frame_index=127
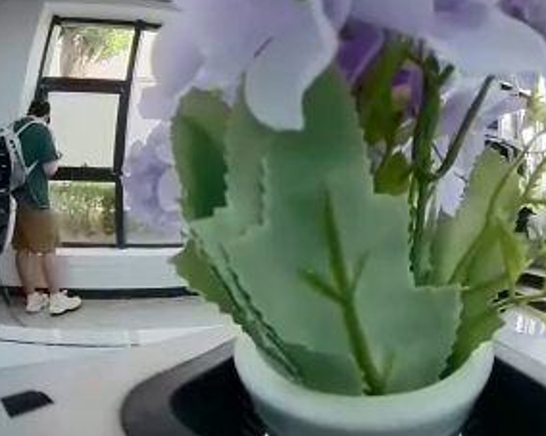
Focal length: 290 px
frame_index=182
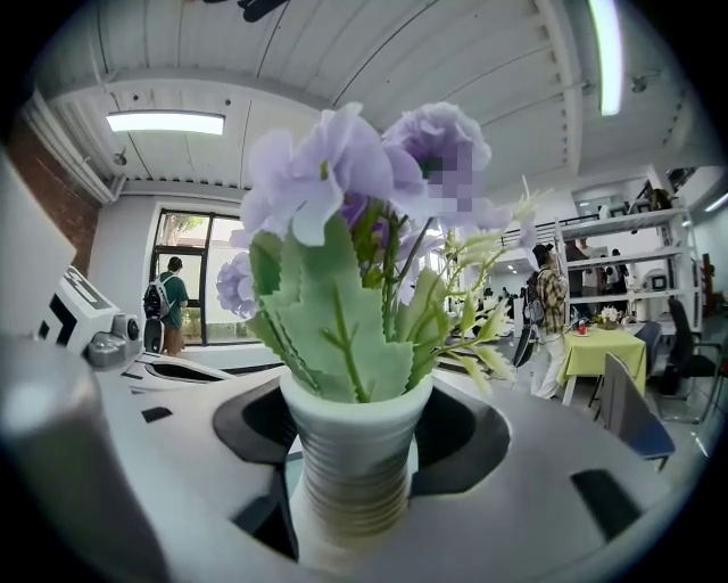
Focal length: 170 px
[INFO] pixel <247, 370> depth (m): 2.14
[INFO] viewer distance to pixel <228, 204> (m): 2.15
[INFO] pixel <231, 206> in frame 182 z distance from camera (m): 2.19
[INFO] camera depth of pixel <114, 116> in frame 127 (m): 2.71
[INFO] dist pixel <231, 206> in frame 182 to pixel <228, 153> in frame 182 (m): 0.95
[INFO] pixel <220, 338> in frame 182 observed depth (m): 2.22
